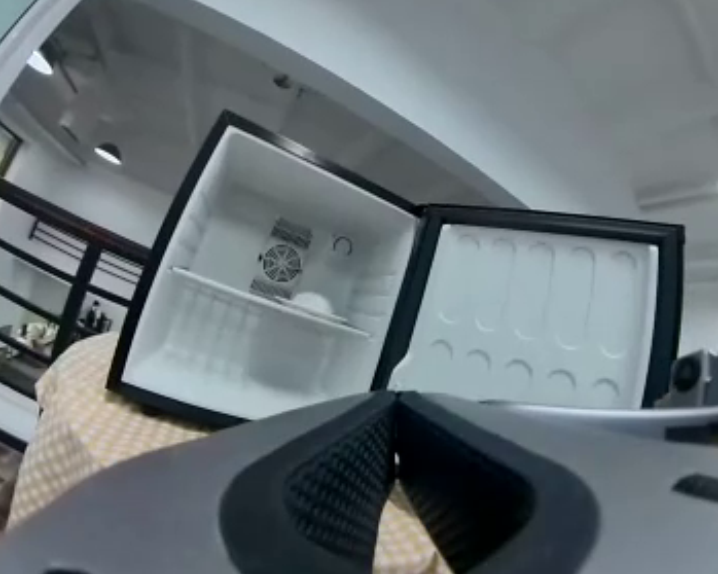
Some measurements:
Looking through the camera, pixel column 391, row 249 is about 60.6cm away.
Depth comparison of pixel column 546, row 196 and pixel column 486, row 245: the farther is pixel column 546, row 196.
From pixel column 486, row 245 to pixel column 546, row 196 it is 223.1cm.
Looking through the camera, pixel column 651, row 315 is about 31.2cm away.
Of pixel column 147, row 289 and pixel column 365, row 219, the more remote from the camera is pixel column 365, row 219.
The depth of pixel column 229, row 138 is 45.3cm.
